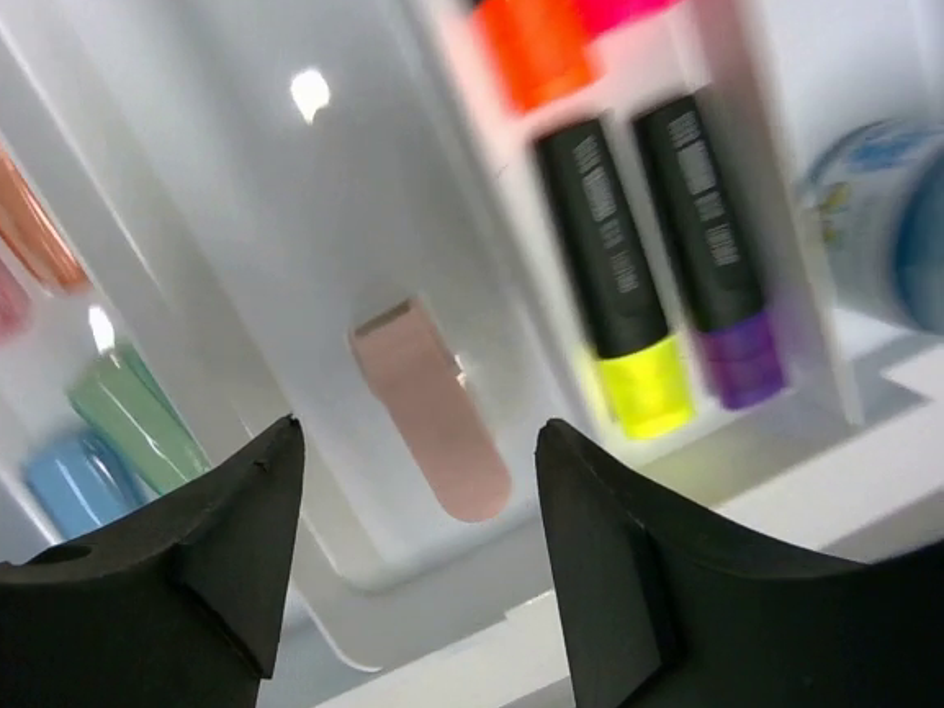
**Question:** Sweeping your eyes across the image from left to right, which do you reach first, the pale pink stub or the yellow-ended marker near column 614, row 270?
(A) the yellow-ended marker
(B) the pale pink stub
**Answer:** (B)

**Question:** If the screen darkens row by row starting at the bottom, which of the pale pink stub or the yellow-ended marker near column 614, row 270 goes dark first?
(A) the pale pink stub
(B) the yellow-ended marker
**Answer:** (A)

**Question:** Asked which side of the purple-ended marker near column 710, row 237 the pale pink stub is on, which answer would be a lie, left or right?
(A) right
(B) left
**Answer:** (A)

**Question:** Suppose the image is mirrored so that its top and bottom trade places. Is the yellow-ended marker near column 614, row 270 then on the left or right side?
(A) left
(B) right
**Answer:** (B)

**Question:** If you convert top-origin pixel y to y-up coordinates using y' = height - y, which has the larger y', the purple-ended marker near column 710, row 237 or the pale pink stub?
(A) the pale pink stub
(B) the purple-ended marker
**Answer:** (B)

